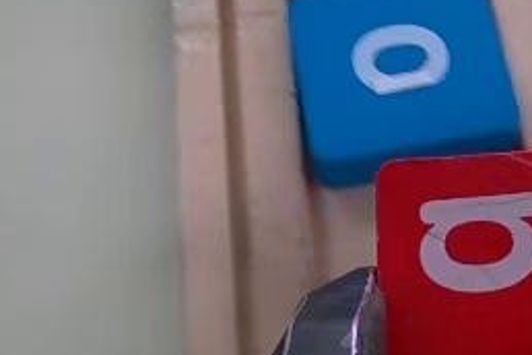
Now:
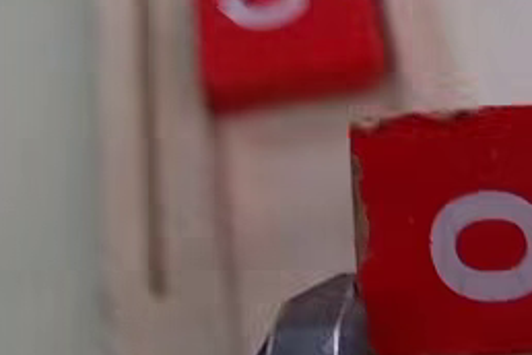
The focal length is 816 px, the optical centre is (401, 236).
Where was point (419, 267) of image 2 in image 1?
moved
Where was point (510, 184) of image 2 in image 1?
moved
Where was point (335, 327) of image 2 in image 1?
on the gripper
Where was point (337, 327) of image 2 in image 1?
on the gripper
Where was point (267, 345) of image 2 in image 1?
on the gripper
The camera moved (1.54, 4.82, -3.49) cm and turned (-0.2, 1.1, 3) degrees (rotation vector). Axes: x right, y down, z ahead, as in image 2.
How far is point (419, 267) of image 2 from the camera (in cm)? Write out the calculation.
Match in image 1: it moved, so can't triangulate
Depth: about 9.7 cm
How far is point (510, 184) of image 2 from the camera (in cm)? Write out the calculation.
Match in image 1: it moved, so can't triangulate
Depth: about 9.9 cm
